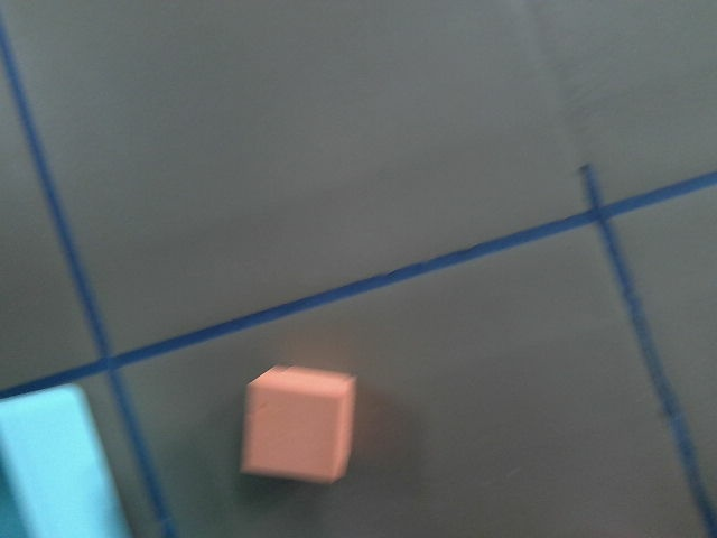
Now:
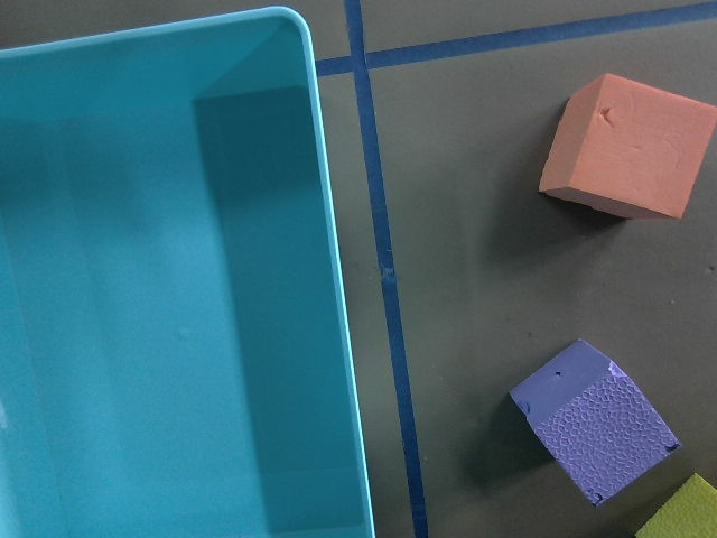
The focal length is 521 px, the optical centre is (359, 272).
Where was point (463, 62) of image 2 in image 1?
[186, 353]
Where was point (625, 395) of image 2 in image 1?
out of view
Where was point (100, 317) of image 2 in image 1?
out of view
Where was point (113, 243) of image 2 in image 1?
out of view
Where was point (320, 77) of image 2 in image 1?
[86, 378]
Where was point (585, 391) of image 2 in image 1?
out of view
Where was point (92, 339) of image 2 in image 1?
out of view
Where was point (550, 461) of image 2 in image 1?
out of view
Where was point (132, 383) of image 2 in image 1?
out of view
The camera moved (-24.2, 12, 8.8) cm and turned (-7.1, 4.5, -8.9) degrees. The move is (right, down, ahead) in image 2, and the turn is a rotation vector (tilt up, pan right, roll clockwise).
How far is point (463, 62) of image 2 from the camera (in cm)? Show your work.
In image 1: (186, 353)
Lens distortion: small
Without the rotation = (186, 353) rotated by (7.1, -4.5, 8.9) degrees = (135, 258)
Shift in x = 135 − 463 = -328 px
Pixels from centre = 135 − 359 = -224 px
Depth = (focal length × move right − pixels from centre × move ahead) ÷ shift = (521 × (-24.2) − (-224) × 8.8) ÷ (-328) = (-12608.2 − (-1971.2)) ÷ (-328) = -10637 ÷ (-328) = 32.4 cm
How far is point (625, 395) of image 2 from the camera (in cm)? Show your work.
In image 1: out of view, so can't triangulate
Depth ≈ 28.8 cm
